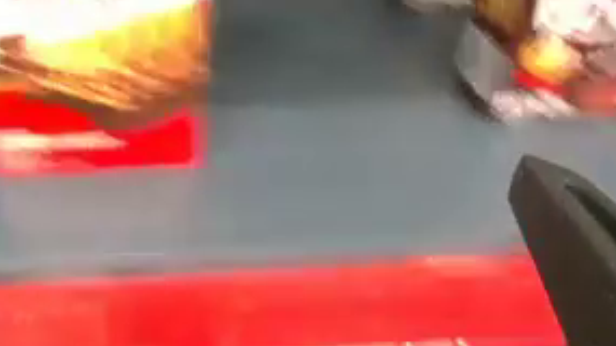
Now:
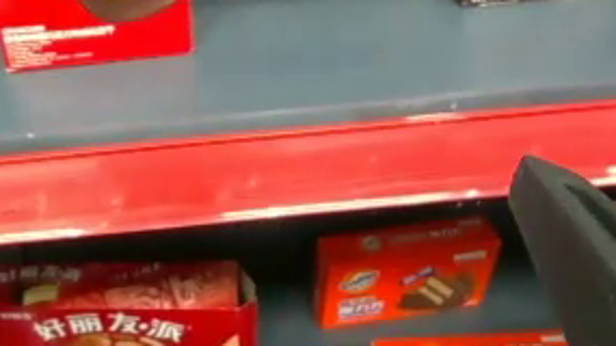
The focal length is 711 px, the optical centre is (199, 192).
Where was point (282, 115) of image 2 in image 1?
[291, 252]
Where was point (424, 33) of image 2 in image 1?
[444, 154]
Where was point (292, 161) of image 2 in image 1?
[300, 303]
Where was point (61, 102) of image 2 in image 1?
[48, 220]
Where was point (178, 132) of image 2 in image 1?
[176, 267]
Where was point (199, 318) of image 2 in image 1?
out of view
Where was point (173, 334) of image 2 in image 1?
out of view
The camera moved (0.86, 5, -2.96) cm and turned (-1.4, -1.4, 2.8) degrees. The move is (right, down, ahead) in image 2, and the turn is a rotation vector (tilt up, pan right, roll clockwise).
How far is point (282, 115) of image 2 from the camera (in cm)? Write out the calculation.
In image 1: (291, 252)
Lens distortion: small
Corrected for the turn = (291, 252) rotated by (1.4, 1.4, -2.8) degrees = (311, 230)
Disparity in y = 230 - 115 = 115 px
Pixels from centre = 230 - 192 = 38 px
Depth = (focal length * move down - pixels from centre * move ahead) / disparity = (711 * 5 - 38 * (-2.96)) / 115 = (3555 - (-112.48)) / 115 = 3667.48 / 115 = 31.9 cm
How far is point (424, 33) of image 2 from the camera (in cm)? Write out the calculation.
In image 1: (444, 154)
Lens distortion: small
Corrected for the turn = (444, 154) rotated by (1.4, 1.4, -2.8) degrees = (461, 124)
Disparity in y = 124 - 33 = 91 px
Pixels from centre = 124 - 192 = -68 px
Depth = (focal length * move down - pixels from centre * move ahead) / disparity = (711 * 5 - (-68) * (-2.96)) / 91 = (3555 - 201.28) / 91 = 3353.72 / 91 = 36.9 cm
